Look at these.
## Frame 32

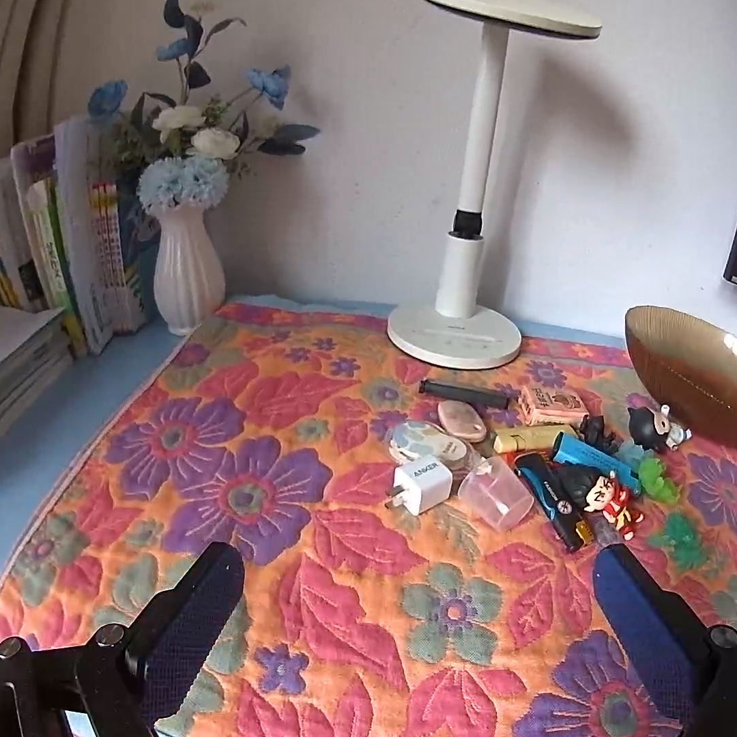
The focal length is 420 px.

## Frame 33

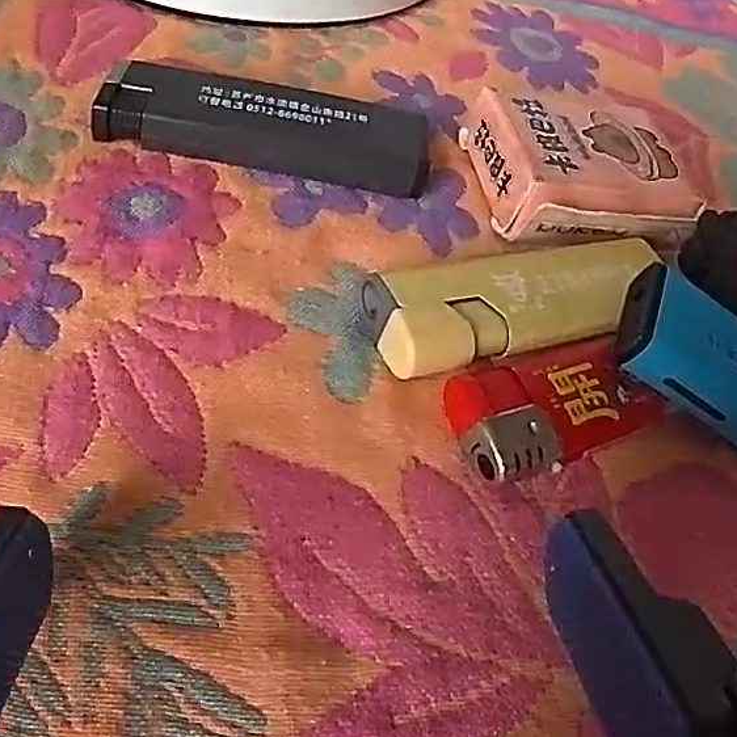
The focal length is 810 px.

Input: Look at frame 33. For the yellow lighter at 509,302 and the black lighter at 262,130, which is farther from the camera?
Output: The black lighter is the farther one.
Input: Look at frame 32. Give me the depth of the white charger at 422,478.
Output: Its depth is about 26.5 cm.
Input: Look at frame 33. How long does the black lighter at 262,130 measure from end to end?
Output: Probably 8.1 cm.
